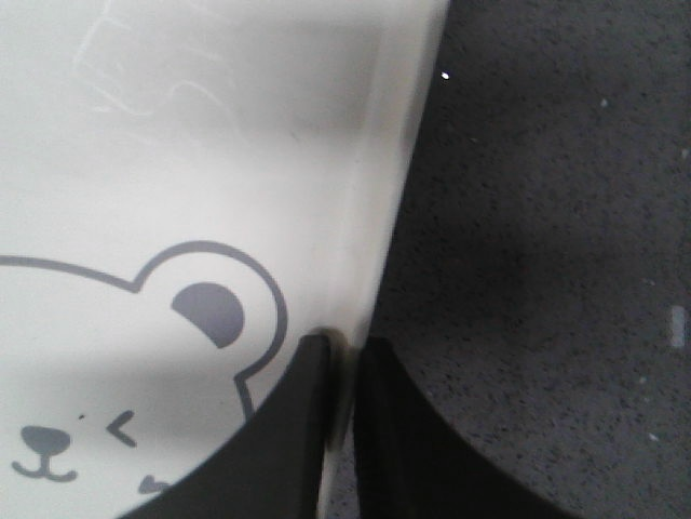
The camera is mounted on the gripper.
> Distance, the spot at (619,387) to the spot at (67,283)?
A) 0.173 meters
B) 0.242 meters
B
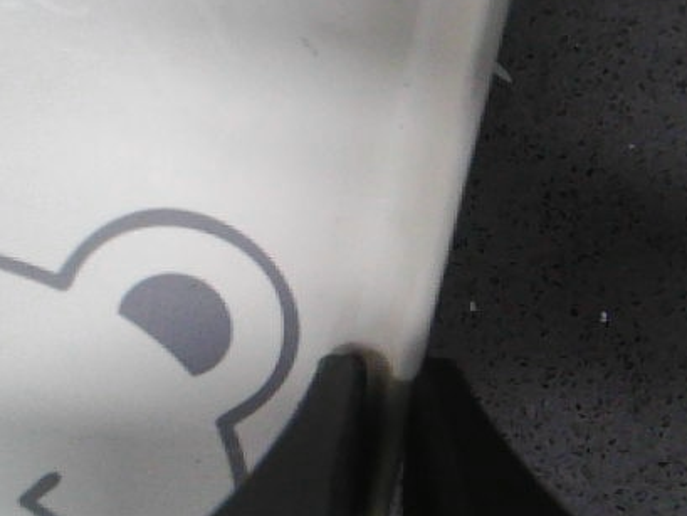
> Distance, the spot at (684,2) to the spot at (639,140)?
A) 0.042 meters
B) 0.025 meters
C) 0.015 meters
A
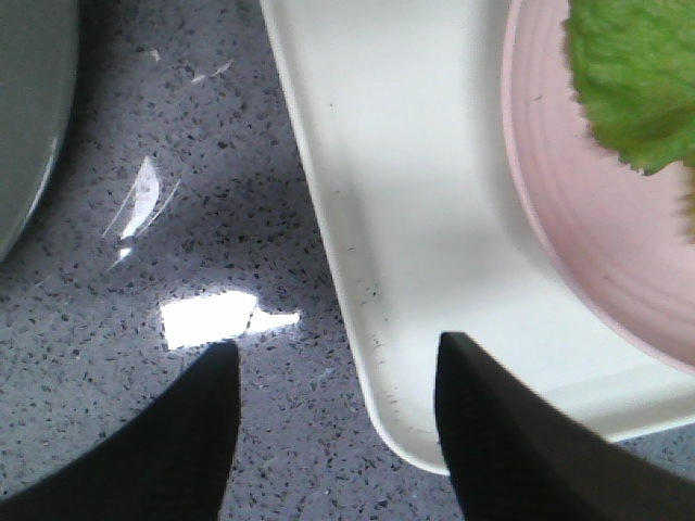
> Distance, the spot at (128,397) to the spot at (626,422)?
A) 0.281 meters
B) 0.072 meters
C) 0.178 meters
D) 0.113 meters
C
